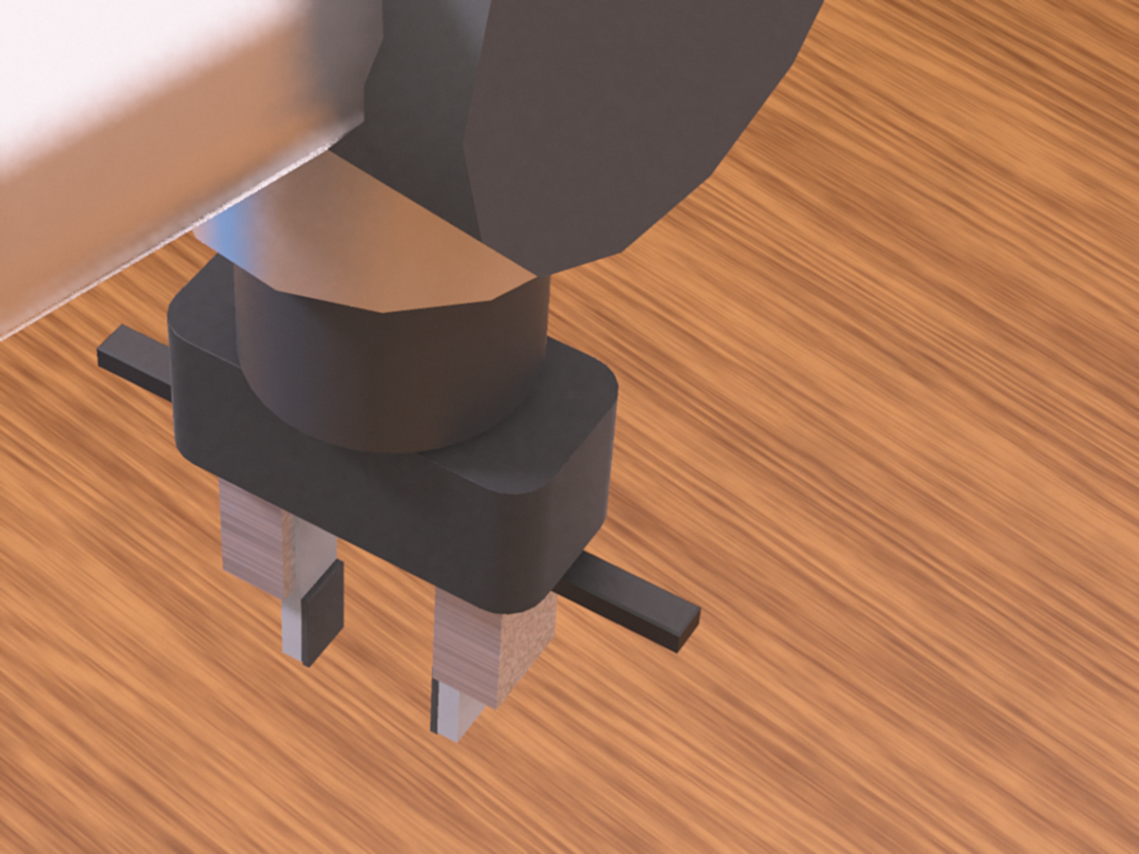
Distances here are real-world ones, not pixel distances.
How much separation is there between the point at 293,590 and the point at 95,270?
22.4 centimetres

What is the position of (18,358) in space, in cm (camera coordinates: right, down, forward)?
(-35.4, -4.4, 198.3)

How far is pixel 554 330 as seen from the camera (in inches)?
79.76

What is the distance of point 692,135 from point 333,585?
0.585 ft

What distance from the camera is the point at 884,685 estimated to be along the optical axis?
6.038 ft

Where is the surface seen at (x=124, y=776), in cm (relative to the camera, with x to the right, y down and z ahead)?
(-25.4, 20.0, 176.5)

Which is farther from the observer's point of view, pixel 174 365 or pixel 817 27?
pixel 817 27

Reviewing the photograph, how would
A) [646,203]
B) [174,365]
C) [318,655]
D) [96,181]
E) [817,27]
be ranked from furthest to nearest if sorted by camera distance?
[817,27] > [318,655] > [174,365] > [646,203] > [96,181]

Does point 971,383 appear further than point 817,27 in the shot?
No

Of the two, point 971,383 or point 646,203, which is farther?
point 971,383

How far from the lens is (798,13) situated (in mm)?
490

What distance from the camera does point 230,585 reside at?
1.865 meters

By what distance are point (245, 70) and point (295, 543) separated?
216 millimetres

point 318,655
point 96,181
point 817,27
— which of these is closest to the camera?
point 96,181

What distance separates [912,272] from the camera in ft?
6.829

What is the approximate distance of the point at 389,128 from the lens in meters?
0.433

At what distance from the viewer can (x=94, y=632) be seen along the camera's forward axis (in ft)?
6.019

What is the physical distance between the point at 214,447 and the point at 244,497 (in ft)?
0.076

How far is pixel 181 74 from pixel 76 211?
0.076 feet

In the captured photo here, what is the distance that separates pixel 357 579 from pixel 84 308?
0.291 m

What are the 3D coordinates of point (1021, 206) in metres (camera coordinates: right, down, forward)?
(0.313, -0.153, 2.132)

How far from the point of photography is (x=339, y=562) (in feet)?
2.052

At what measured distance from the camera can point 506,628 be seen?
58.2 centimetres
